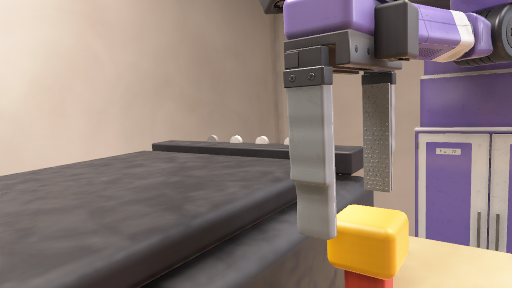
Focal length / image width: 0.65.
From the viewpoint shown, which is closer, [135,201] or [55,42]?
[135,201]

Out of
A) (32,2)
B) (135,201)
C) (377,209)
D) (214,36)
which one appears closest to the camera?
(377,209)

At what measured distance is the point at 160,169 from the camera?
1.748 feet

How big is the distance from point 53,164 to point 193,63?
32.70 inches

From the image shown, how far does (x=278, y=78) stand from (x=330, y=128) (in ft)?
7.30

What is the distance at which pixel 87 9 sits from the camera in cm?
130.1

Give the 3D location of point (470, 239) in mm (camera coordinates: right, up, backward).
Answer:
(804, -358, -1267)

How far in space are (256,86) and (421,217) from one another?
4.145 ft

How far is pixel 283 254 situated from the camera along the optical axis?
34.2 centimetres

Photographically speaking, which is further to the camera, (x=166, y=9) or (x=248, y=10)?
(x=248, y=10)

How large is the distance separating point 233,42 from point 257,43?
0.808 feet

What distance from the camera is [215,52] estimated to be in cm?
188.1

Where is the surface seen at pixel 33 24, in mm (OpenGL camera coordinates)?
(-759, 408, -1154)

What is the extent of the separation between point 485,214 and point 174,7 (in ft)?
5.21

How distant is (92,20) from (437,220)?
1.56 m

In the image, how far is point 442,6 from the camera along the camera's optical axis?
1059mm

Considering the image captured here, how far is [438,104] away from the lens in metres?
1.28

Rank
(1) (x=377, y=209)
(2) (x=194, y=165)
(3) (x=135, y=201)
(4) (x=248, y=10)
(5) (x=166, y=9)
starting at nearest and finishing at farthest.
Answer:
(1) (x=377, y=209) < (3) (x=135, y=201) < (2) (x=194, y=165) < (5) (x=166, y=9) < (4) (x=248, y=10)

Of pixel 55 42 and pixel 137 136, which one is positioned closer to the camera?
pixel 55 42

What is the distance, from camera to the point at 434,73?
1.28 meters

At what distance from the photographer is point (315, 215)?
21.3 centimetres

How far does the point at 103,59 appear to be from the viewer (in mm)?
1358

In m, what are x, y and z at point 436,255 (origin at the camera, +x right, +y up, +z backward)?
(0.396, -0.244, -0.741)
